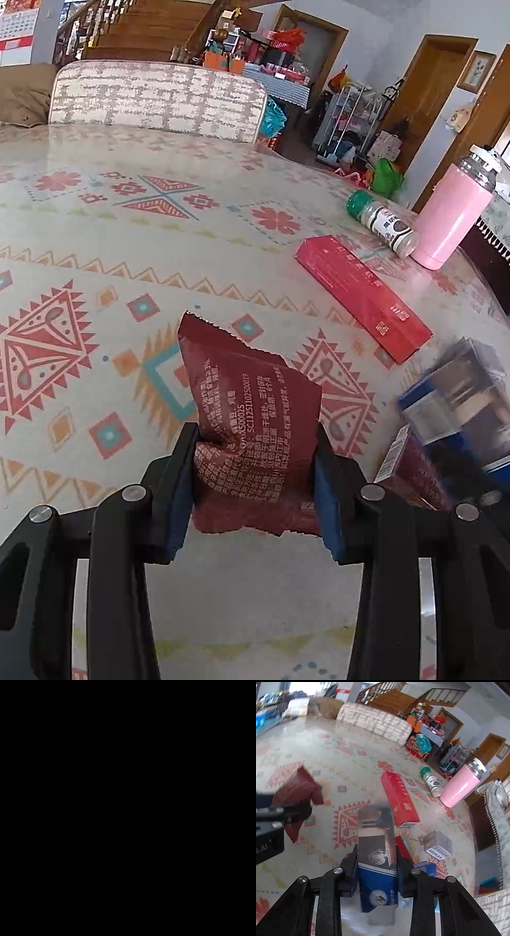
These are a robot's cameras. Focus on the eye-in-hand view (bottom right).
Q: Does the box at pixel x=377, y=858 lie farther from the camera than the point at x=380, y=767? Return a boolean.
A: False
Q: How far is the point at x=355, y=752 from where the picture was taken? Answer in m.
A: 0.305 meters
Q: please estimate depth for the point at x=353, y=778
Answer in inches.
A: 9.4 inches
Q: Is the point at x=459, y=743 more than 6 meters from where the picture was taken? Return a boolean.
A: False
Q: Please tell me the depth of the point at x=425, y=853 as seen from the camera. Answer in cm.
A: 20.3 centimeters
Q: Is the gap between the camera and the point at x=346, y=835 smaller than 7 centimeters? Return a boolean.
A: False
